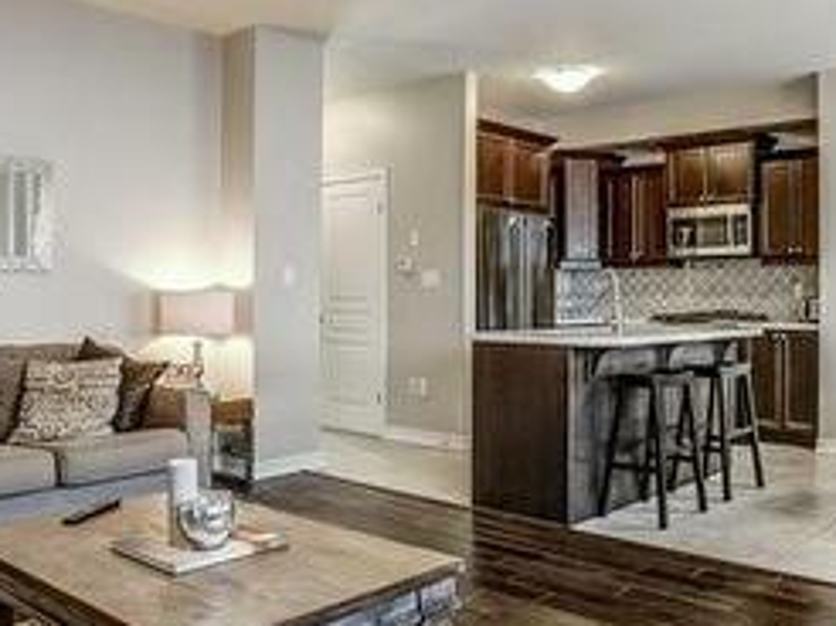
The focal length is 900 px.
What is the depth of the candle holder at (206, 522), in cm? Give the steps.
Endpoints: (170, 518), (235, 518)
Actual span: about 16.0 cm
Span in the image = 235 - 170 = 65 px
Distance = focal length * actual span / span in the image = 900 * 16.0 / 65 = 221.5 cm
